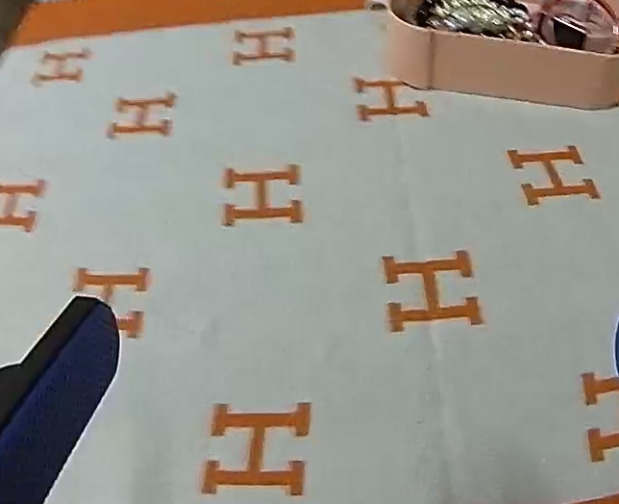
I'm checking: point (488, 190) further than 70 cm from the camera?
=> No
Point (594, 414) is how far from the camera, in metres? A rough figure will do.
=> 0.25 m
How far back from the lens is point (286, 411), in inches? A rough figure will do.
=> 11 in
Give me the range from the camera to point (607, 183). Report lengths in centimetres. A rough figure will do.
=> 32 cm
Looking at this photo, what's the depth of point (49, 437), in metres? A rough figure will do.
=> 0.09 m
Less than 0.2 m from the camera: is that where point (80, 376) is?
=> Yes
